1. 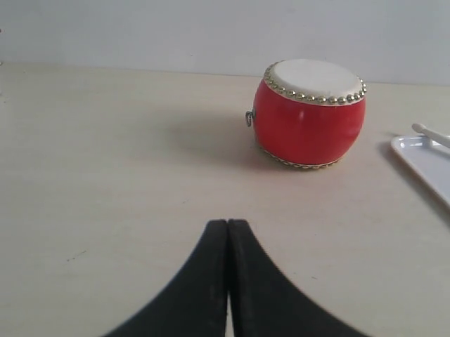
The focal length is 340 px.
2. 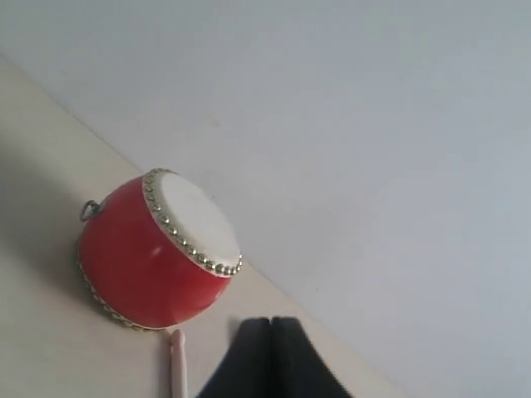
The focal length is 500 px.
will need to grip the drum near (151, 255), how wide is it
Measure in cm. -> 14.5 centimeters
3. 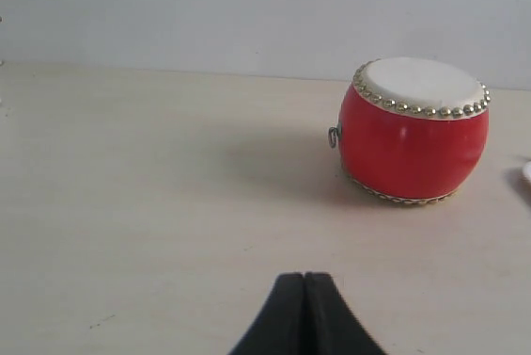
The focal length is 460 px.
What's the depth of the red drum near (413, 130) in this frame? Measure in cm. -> 38.3 centimeters
